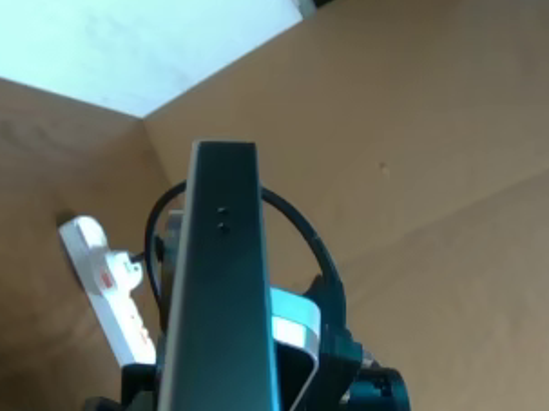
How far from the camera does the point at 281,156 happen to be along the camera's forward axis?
106.6cm

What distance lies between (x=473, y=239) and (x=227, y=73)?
20.25 inches

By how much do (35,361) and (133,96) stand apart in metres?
0.58

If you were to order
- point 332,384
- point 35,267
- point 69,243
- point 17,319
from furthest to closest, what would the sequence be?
point 69,243 > point 35,267 > point 17,319 > point 332,384

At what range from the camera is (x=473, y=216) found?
98.6 cm

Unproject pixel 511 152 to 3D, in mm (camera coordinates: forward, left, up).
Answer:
(971, -367, 82)

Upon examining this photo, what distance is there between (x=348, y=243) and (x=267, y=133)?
24.4cm

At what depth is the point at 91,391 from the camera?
1.976ft

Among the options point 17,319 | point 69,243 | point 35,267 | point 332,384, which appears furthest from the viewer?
point 69,243

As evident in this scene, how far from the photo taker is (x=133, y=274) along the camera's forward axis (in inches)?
26.96

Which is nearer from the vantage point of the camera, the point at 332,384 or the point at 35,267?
the point at 332,384

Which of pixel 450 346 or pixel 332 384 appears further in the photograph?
pixel 450 346

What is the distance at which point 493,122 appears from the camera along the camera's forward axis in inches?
38.48

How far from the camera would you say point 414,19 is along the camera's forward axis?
1.01 meters

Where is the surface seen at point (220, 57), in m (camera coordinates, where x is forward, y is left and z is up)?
(1.035, 0.099, 0.260)

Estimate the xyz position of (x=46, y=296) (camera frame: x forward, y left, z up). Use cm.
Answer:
(60.7, 24.6, -9.7)

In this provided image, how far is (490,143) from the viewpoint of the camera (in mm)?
980

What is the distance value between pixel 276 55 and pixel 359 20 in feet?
0.50

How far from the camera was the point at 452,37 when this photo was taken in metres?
0.99

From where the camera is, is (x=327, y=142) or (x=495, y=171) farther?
(x=327, y=142)

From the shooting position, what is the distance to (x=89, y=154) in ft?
2.80

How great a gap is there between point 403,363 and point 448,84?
0.47m

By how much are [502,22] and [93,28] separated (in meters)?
0.64
